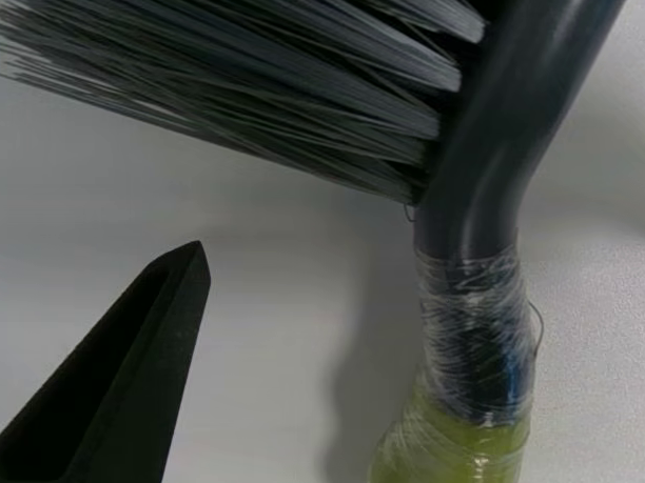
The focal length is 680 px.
Operator: What's the distance from my viewpoint to pixel (x=470, y=82), in inches?
Robot: 3.3
Operator: Report the depth value at pixel (x=513, y=299). Answer in inches.
Robot: 4.1
Operator: What's the depth of pixel (x=191, y=45) in this frame, in inches?
Robot: 3.4
Operator: In the actual world, pixel (x=273, y=153) is how far from pixel (x=77, y=40), in inches?
Robot: 1.1
Operator: Depth of pixel (x=248, y=241) minus depth of pixel (x=273, y=153), in inches?
Robot: 1.6
Operator: For this image, determine the depth of pixel (x=77, y=40). Answer in inches.
Robot: 3.5
